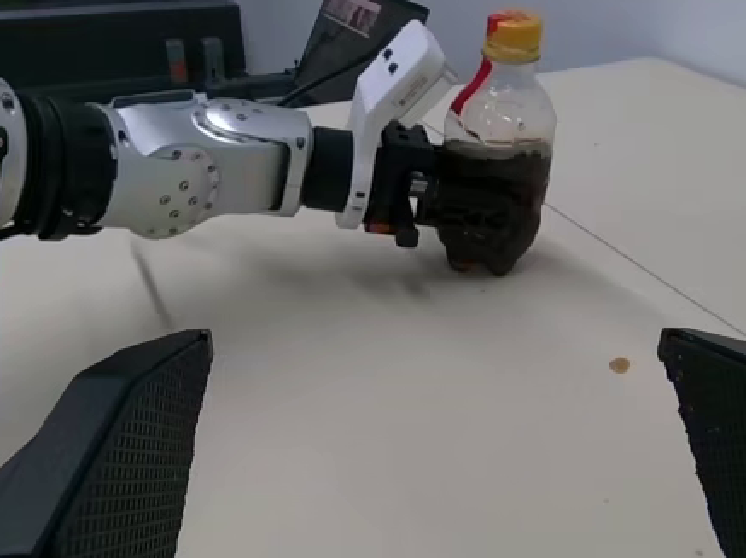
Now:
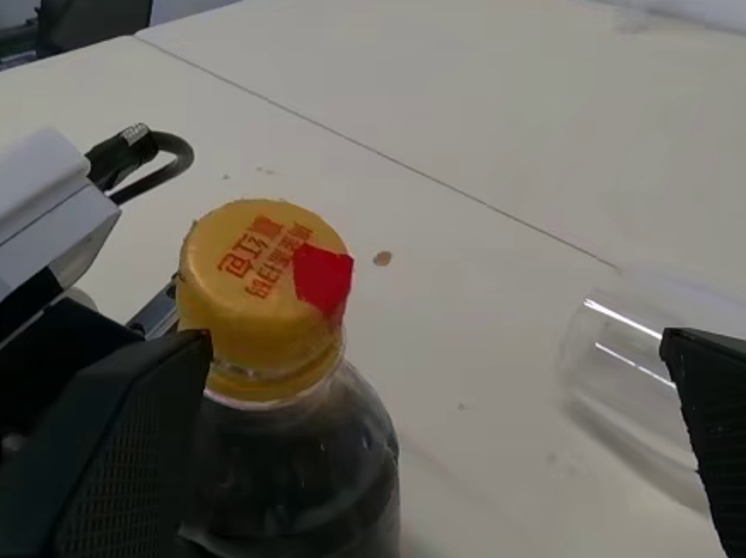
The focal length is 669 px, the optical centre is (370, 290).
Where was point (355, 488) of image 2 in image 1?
moved
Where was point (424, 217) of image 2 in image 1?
[674, 324]
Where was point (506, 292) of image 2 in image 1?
out of view
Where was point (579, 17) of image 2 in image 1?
out of view
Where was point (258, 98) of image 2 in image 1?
hidden
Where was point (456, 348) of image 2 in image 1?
hidden
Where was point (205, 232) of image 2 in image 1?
moved
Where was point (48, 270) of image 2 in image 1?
moved
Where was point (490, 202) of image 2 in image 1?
out of view
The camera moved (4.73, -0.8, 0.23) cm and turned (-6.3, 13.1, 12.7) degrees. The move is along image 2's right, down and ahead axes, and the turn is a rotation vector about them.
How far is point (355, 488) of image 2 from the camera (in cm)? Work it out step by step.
Match in image 1: it moved, so can't triangulate
Depth by eye ~ 13.8 cm
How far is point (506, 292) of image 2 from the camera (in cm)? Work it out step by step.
Match in image 1: out of view, so can't triangulate
Depth by eye ~ 35.3 cm
